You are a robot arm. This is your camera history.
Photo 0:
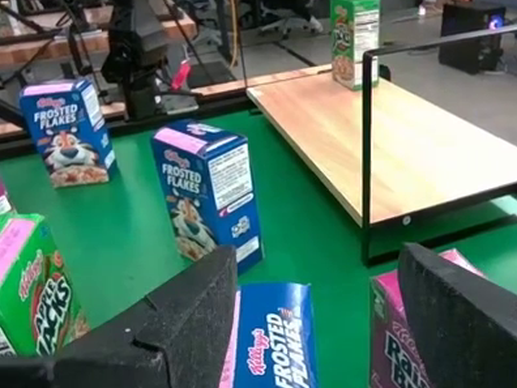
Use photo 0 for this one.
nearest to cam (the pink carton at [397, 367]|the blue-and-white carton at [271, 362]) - The blue-and-white carton
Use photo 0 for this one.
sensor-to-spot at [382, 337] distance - 0.182 metres
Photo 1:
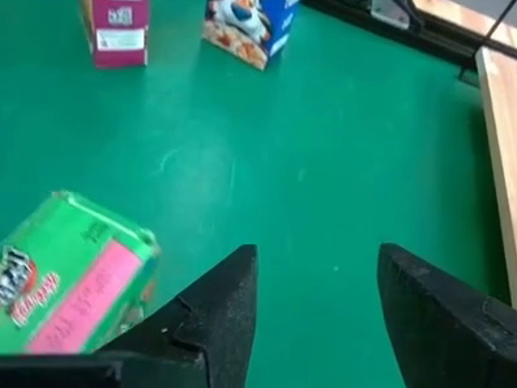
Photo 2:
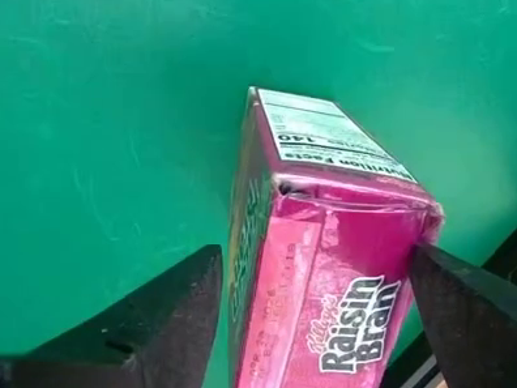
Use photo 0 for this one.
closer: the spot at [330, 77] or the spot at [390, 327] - The spot at [390, 327]
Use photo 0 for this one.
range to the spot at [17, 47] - 1.606 metres
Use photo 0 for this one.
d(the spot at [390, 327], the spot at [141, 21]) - 0.579 metres
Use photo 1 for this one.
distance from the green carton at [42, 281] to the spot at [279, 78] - 0.328 metres
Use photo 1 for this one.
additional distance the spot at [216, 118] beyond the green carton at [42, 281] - 0.236 metres
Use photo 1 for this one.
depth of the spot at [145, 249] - 0.145 metres
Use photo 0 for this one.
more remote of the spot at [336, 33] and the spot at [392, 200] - The spot at [336, 33]
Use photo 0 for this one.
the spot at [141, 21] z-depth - 0.617 metres
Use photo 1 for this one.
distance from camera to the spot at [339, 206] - 0.333 metres
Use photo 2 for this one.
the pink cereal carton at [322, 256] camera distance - 0.099 metres
